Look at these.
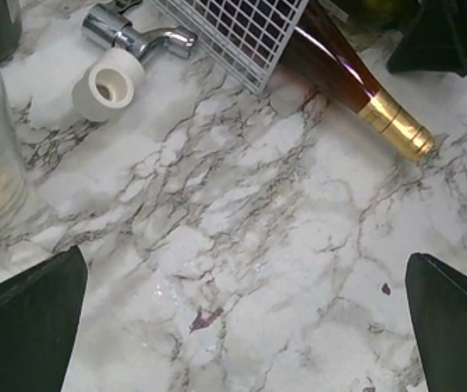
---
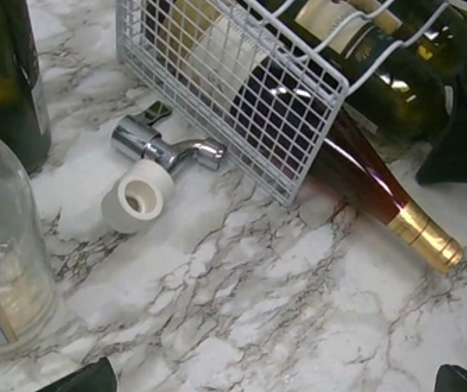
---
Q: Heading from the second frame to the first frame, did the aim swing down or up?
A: down
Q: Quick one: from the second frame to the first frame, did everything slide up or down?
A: up
